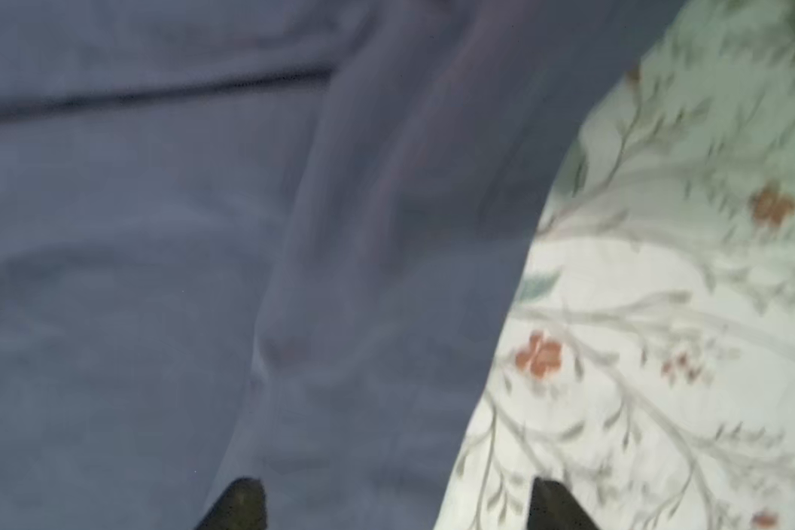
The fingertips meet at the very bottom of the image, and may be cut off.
The end effector points straight at the grey-blue cloth at (139,93) after shifting 4 inches left and 2 inches up.
Along the gripper's pointing direction, the grey-blue cloth at (139,93) lies ahead of the fingertips by 5 inches.
